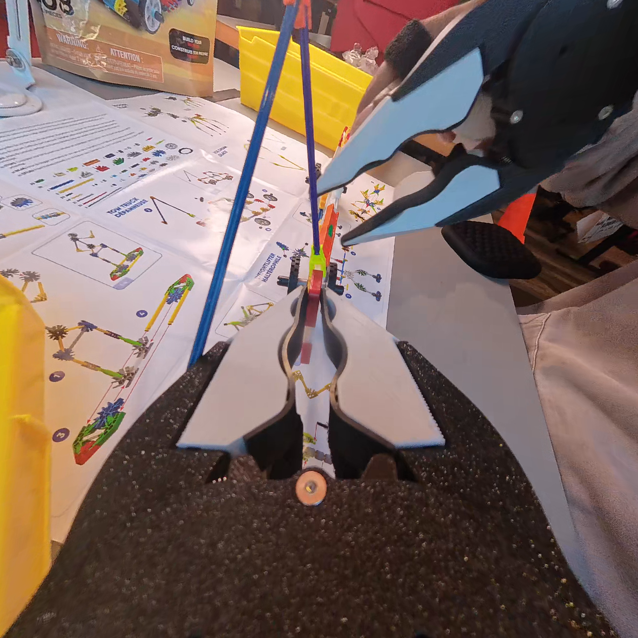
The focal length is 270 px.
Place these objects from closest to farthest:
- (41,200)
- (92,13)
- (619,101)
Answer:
(619,101), (41,200), (92,13)

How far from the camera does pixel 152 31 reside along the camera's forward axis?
0.385 metres

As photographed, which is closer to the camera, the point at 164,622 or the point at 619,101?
the point at 164,622

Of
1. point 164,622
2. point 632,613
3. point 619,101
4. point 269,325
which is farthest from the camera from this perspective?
point 632,613

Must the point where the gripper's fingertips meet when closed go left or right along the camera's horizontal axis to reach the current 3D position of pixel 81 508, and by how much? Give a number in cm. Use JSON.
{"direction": "left", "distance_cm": 4.6}

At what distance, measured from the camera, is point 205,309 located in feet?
0.345

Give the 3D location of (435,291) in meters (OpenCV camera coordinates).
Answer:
(0.146, -0.034, 0.334)

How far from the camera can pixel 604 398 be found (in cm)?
23.5

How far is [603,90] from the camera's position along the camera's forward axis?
128 mm

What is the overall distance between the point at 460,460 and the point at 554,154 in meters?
0.179

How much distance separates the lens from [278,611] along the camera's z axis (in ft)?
0.126

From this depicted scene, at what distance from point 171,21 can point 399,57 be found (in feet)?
1.517

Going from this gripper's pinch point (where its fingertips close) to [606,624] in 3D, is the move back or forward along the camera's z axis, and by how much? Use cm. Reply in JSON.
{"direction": "back", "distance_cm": 11.2}

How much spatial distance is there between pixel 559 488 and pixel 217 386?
28.4cm

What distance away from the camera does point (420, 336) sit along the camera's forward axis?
0.275 meters

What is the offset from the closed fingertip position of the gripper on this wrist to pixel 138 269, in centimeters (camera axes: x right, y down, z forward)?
(-14.7, -2.5, 6.4)

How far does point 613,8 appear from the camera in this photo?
110mm

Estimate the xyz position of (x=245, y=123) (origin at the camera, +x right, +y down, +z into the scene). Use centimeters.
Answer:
(-12.7, -33.8, 46.3)

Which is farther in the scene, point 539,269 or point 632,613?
point 539,269

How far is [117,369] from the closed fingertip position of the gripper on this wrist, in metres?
0.134

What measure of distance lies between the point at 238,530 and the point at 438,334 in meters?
0.279

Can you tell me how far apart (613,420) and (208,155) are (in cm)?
51.7

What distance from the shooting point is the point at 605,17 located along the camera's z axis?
0.112m

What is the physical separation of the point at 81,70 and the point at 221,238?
1.229 feet

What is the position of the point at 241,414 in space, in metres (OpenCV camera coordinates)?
(-0.021, 0.025, 0.071)

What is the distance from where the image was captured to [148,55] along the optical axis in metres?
0.398
